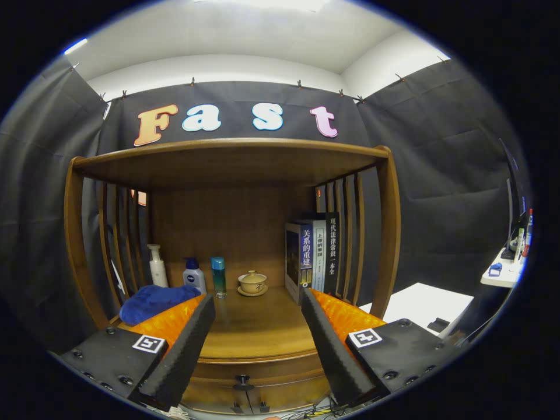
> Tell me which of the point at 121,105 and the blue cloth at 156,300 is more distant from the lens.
point at 121,105
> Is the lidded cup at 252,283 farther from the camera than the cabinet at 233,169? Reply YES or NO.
YES
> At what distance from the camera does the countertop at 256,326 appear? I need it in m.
0.336
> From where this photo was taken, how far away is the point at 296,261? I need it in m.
0.470
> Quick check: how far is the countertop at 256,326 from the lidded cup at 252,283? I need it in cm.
15.8
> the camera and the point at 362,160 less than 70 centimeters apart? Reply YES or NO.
YES
